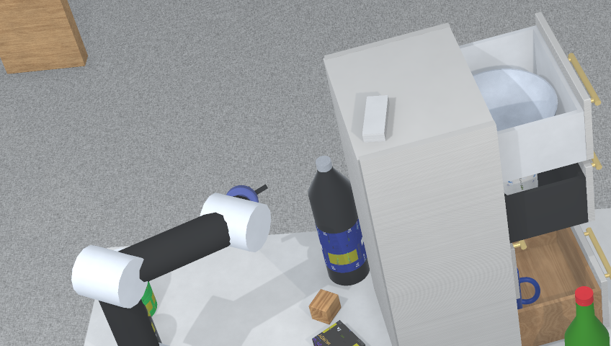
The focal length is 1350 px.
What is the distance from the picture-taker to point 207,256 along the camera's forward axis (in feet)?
9.506

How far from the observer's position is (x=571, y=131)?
2204mm

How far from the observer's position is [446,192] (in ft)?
7.257

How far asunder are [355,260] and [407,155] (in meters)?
0.619

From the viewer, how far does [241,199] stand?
7.934 ft

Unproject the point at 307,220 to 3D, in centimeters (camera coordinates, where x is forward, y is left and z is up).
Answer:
(393.3, -0.5, -13.7)

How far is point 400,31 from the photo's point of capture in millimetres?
4495

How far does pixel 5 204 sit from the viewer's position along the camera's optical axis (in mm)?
4226

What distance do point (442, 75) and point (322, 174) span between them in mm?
427

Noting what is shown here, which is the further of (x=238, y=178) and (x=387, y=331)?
(x=238, y=178)

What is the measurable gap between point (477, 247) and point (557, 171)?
0.826 feet

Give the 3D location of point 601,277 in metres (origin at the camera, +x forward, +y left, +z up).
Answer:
(2.469, -0.540, -0.191)

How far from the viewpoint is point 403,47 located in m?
2.320

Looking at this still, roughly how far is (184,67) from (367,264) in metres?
1.955

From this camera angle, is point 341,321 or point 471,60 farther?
point 341,321

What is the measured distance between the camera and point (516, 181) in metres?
2.383

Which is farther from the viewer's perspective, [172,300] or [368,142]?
[172,300]
